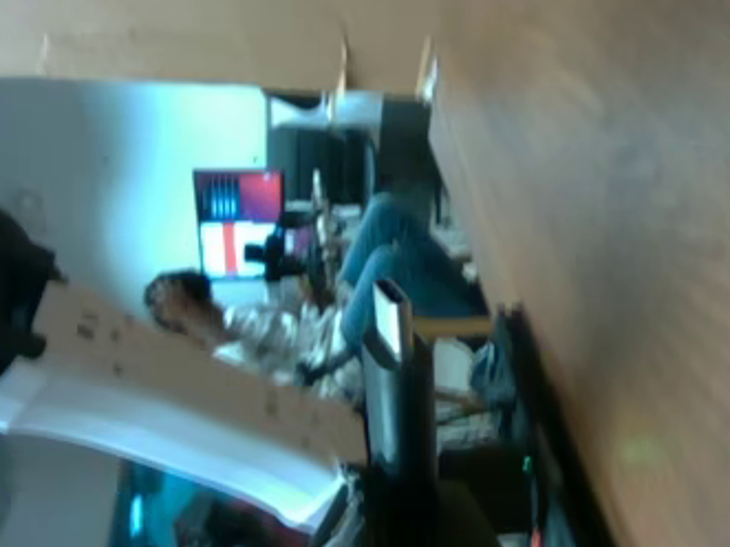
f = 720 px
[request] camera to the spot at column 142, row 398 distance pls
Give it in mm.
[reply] 353 millimeters.
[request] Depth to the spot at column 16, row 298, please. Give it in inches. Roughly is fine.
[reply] 13 inches.
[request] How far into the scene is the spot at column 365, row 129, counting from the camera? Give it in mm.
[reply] 2727 millimeters.
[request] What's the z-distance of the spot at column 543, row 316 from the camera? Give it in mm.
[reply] 516 millimeters.
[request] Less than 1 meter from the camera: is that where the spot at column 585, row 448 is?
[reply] Yes.
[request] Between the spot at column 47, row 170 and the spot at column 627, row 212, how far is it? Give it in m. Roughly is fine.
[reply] 3.50 meters.
